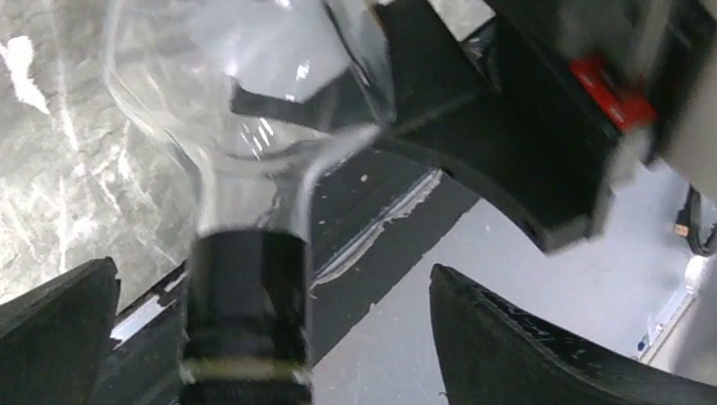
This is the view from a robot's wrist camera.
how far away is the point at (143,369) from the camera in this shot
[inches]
~11.3in.
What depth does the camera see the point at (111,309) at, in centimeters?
~14.1cm.
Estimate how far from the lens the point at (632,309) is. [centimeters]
~71.2cm.
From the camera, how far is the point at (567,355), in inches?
~3.5in.
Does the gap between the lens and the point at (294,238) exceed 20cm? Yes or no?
No.
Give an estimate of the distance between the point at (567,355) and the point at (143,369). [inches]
~10.0in.
